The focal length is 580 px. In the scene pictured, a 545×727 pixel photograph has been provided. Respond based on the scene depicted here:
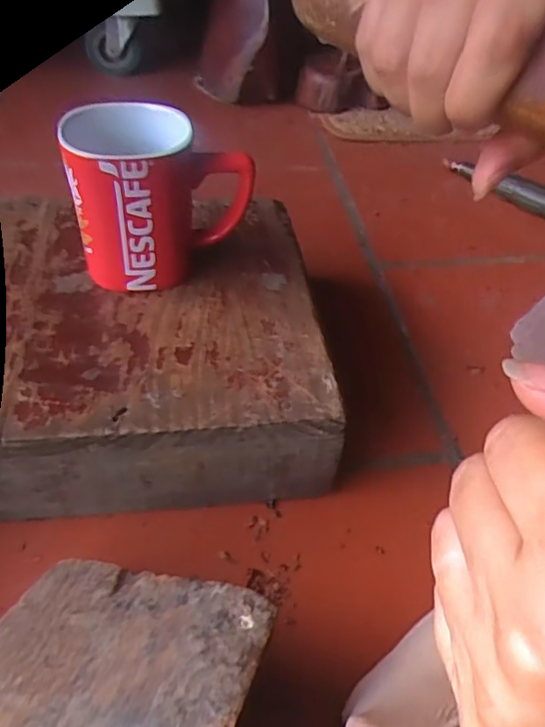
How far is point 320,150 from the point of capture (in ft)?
2.34

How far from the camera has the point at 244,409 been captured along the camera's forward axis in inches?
12.09

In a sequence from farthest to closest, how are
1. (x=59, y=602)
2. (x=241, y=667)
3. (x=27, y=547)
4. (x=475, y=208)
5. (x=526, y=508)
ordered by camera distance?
(x=475, y=208) → (x=27, y=547) → (x=59, y=602) → (x=241, y=667) → (x=526, y=508)

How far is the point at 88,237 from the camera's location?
34.8 cm

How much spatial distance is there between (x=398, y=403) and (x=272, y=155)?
1.361 ft

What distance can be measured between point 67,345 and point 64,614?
5.72 inches

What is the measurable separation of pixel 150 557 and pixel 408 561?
0.15m

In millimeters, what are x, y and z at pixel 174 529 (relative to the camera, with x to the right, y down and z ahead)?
(-57, 97, 338)

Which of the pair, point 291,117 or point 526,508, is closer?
point 526,508

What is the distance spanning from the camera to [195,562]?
323 mm

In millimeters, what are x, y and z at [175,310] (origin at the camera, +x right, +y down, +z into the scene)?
(-60, -33, 360)

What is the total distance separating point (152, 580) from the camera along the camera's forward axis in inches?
9.94

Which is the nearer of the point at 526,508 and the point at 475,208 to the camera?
the point at 526,508

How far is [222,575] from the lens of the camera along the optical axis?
0.32m

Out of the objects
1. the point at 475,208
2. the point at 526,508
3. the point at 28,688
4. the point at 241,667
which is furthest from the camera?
the point at 475,208

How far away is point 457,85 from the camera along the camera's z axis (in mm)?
185

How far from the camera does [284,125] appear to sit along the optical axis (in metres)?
0.77

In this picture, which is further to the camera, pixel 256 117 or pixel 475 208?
pixel 256 117

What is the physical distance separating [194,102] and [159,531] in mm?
648

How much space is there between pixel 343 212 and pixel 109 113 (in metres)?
0.32

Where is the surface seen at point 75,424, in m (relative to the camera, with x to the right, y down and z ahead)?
(-0.100, 0.031, 0.292)

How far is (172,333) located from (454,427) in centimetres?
20.9

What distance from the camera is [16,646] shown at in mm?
258
